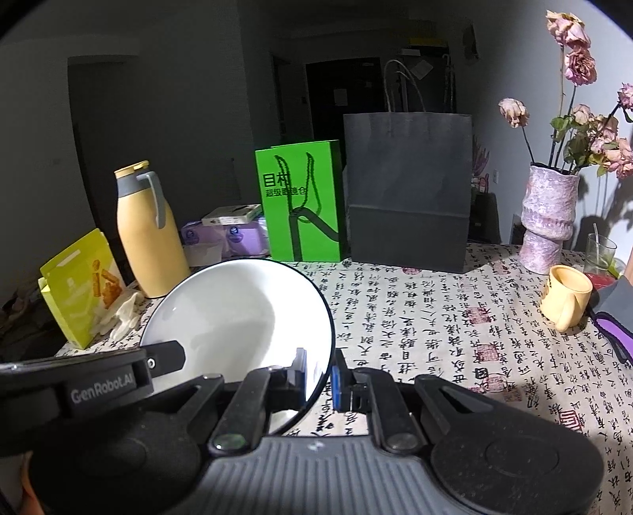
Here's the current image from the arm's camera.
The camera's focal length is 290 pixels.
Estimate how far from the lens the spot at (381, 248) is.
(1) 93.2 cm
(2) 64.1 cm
2
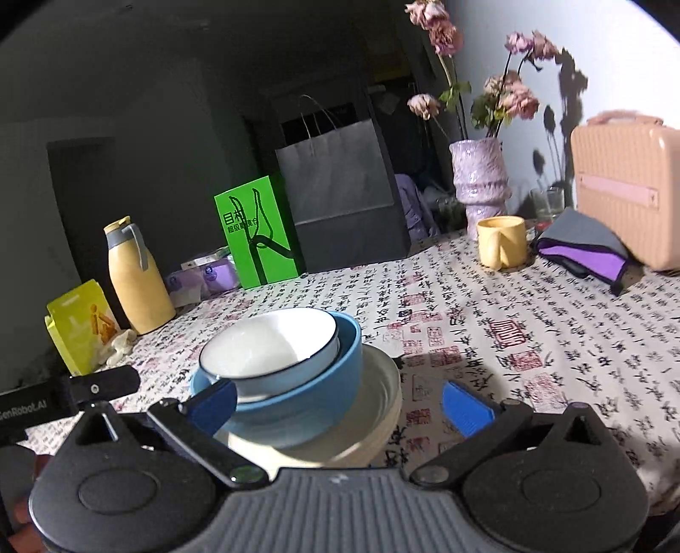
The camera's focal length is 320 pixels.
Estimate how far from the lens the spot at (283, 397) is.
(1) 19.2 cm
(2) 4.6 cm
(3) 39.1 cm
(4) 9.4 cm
1
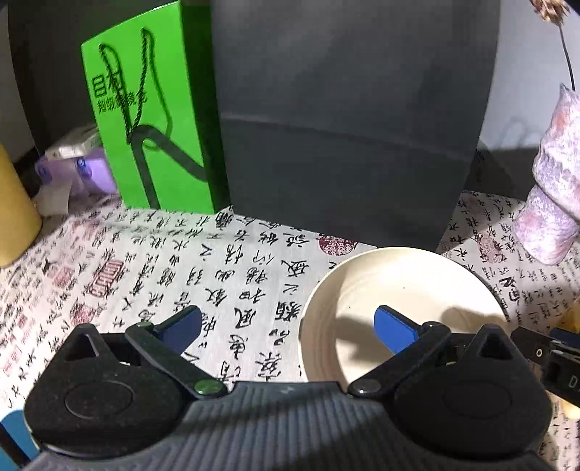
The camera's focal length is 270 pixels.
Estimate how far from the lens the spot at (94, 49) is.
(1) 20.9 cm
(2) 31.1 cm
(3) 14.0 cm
1
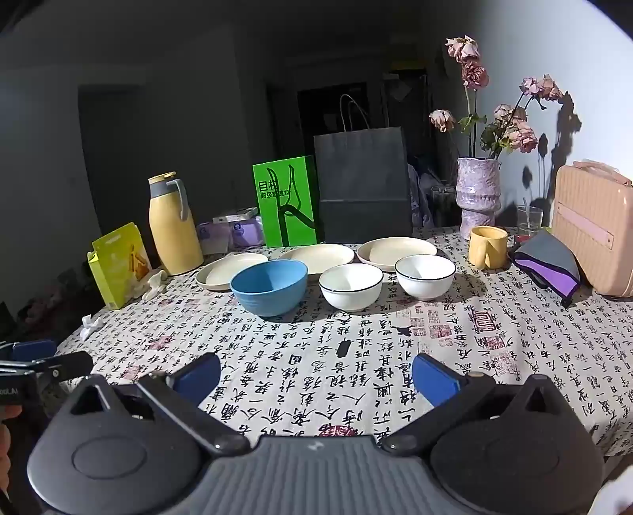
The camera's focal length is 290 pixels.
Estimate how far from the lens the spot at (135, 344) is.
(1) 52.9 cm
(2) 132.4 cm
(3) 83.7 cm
1
